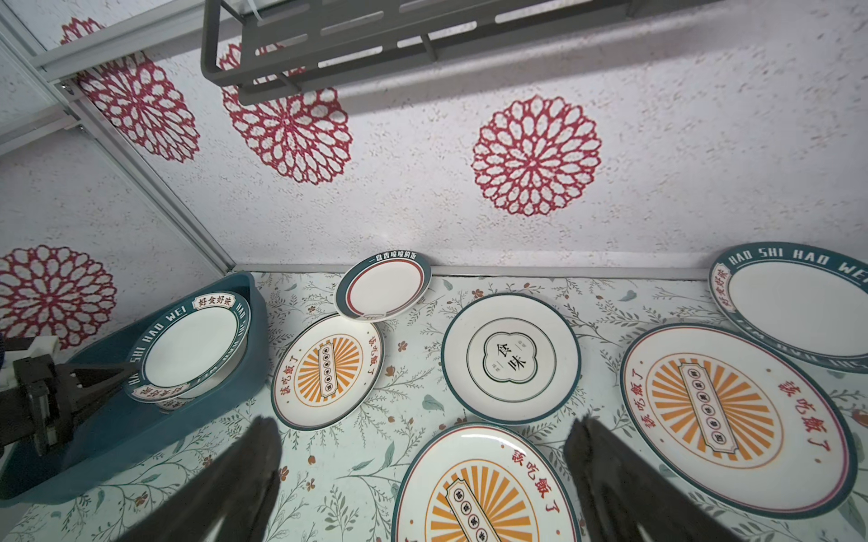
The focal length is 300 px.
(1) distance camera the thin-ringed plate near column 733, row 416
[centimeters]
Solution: 31 cm
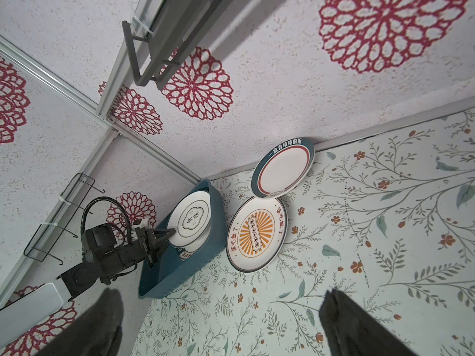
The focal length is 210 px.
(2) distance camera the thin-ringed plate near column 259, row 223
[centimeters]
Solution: 50 cm
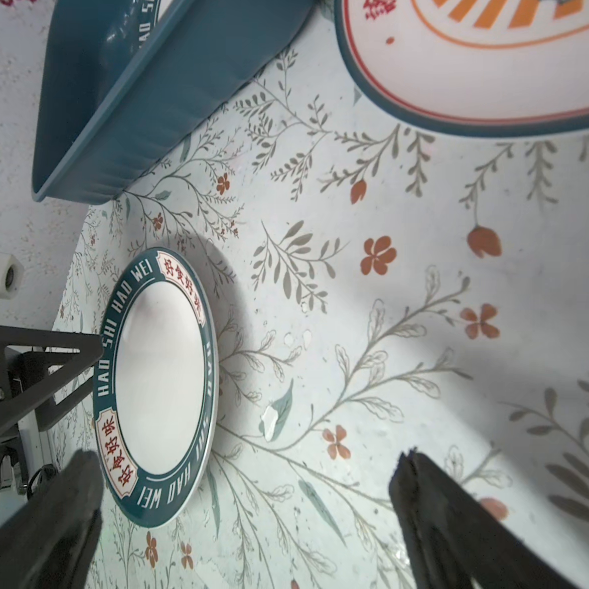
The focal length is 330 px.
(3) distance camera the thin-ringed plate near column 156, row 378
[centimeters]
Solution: 26 cm
